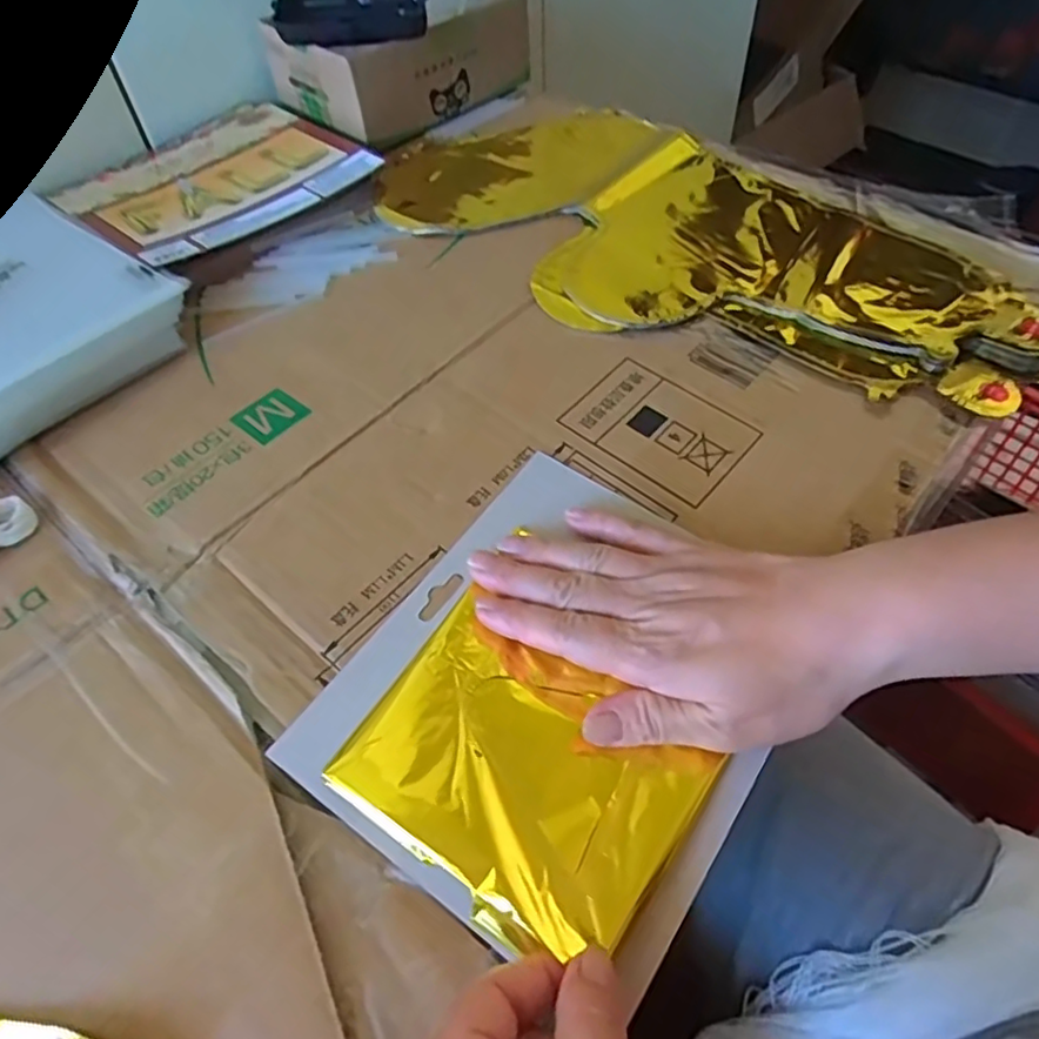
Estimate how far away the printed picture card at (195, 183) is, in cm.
52.7
